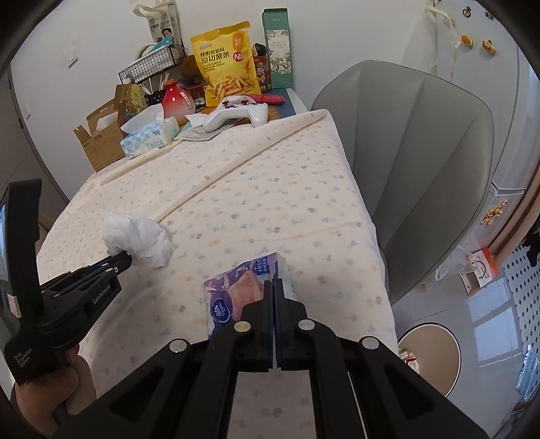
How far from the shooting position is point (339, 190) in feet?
0.822

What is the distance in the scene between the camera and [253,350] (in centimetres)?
6.9

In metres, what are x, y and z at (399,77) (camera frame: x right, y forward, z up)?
(0.306, 0.313, 0.366)

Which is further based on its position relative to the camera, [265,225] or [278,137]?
[278,137]

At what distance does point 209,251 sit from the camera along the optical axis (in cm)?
21.4

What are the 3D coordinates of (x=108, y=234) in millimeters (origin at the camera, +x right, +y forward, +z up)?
(-184, 183, -3)

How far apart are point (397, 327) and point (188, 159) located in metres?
0.987

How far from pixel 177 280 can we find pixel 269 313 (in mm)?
141

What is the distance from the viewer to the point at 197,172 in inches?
11.41

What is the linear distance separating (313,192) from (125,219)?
0.225 m

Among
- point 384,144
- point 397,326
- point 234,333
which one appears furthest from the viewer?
point 397,326

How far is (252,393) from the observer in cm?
12.2

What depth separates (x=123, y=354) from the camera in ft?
0.469

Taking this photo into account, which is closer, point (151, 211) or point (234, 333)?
point (234, 333)

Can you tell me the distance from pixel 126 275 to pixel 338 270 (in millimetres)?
238

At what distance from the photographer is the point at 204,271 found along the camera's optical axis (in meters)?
0.198

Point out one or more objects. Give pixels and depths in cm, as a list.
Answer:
- counter (236,202): 25.6 cm
- purple tissue pack (243,294): 13.7 cm

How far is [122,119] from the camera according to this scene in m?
0.404
